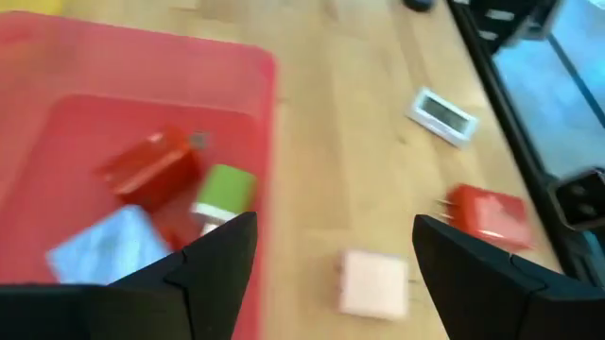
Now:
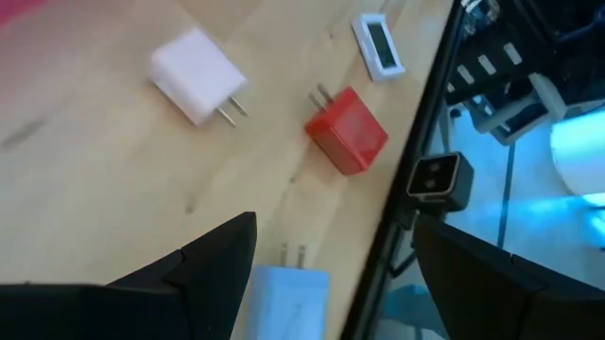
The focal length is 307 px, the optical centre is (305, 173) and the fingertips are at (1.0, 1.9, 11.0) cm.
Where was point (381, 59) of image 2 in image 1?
[452, 126]
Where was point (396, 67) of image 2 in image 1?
[469, 121]
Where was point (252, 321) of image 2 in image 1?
out of view
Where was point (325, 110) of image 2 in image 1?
[454, 218]
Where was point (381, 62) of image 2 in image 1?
[454, 129]
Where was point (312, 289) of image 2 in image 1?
out of view
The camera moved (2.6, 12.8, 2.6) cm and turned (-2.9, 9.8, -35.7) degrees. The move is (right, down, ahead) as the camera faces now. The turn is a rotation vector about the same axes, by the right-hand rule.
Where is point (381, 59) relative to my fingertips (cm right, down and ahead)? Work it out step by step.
In image 1: (452, 126)
Lens distortion: small
Corrected for the turn = (452, 126) rotated by (2.9, -9.8, 35.7) degrees = (399, 188)
Disparity in y = 188 - 59 = 129 px
Pixels from centre = 188 - 173 = 15 px
Depth = (focal length * move down - pixels from centre * move ahead) / disparity = (307 * 12.8 - 15 * 2.6) / 129 = (3929.6 - 39) / 129 = 3890.6 / 129 = 30.2 cm
Right of the camera = (x - centre x) * depth / focal length = (381 - 305) * 30.2 / 307 = 7.5 cm
Down from the camera = (y - centre y) * depth / focal length = (59 - 173) * 30.2 / 307 = -11.2 cm
Offset = (right, down, depth) - fingertips = (7.5, -11.2, 30.2) - (1.0, 1.9, 11.0) = (6.5, -13.1, 19.2) cm
Between the fingers? no
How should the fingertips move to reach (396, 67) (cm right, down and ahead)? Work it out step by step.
In image 1: (469, 121)
Lens distortion: small
Corrected for the turn = (469, 121) rotated by (2.9, -9.8, 35.7) degrees = (414, 193)
Disparity in y = 193 - 67 = 126 px
Pixels from centre = 193 - 173 = 20 px
Depth = (focal length * move down - pixels from centre * move ahead) / disparity = (307 * 12.8 - 20 * 2.6) / 126 = (3929.6 - 52) / 126 = 3877.6 / 126 = 30.8 cm
Right of the camera = (x - centre x) * depth / focal length = (396 - 305) * 30.8 / 307 = 9.1 cm
Down from the camera = (y - centre y) * depth / focal length = (67 - 173) * 30.8 / 307 = -10.6 cm
Offset = (right, down, depth) - fingertips = (9.1, -10.6, 30.8) - (1.0, 1.9, 11.0) = (8.1, -12.5, 19.8) cm
Between the fingers? no
